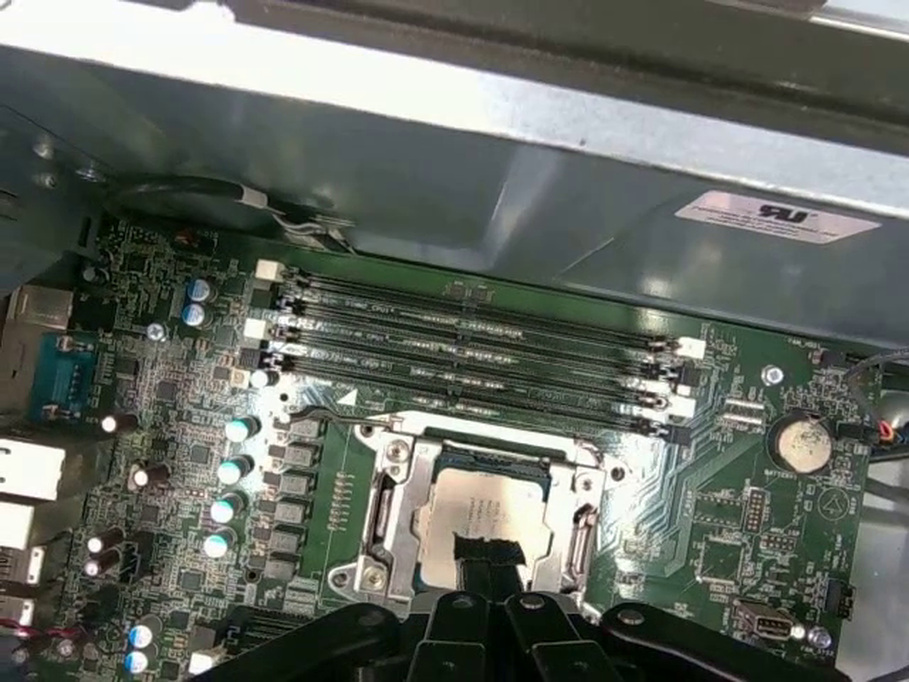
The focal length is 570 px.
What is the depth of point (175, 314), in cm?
21.0
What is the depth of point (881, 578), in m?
0.23
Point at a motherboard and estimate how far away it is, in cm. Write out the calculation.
Location: (317, 418)
Opposite edges: (112, 451), (864, 480)
Apparent size = √((864 − 112)² + (480 − 451)²) = 753 px
True size ≈ 28.7 cm
Distance = focal length × true size / apparent size = 570 × 28.7 / 753 = 21.7 cm
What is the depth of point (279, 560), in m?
0.20
